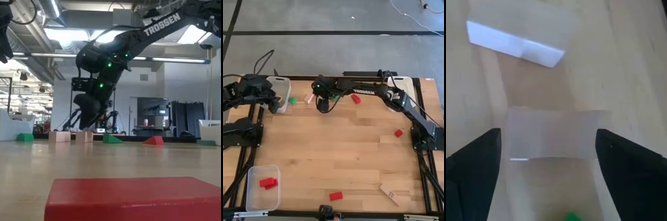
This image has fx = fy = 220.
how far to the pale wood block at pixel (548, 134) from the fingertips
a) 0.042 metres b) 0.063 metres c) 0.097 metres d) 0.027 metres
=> a
